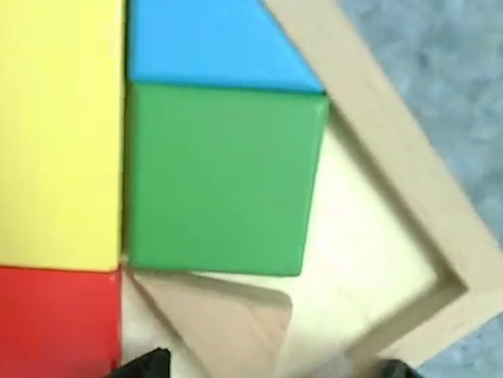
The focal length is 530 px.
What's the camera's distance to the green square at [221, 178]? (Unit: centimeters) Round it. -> I'd estimate 10 cm.
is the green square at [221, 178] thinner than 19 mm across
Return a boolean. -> False
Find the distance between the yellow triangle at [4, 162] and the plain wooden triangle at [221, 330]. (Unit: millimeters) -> It comes to 56 mm.
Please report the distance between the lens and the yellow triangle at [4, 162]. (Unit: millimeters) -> Depth: 102 mm.
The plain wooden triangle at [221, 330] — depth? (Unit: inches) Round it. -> The depth is 5 in.
